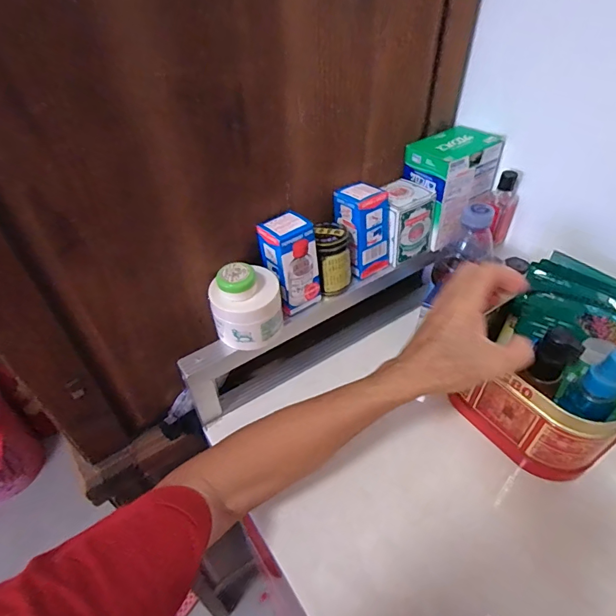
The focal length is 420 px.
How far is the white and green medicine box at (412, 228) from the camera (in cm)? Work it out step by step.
Endpoints: (400, 179), (406, 260)
Physical size: about 9.5 cm
Apparent size = sqrt((406 - 400)^2 + (260 - 179)^2) = 81 px
Distance from the camera = focal length * physical size / apparent size = 420 * 9.5 / 81 = 49.3 cm
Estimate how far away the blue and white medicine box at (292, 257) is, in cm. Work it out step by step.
Endpoints: (281, 214), (299, 312)
Physical size: about 10.4 cm
Apparent size = sqrt((299 - 281)^2 + (312 - 214)^2) = 100 px
Distance from the camera = focal length * physical size / apparent size = 420 * 10.4 / 100 = 43.7 cm
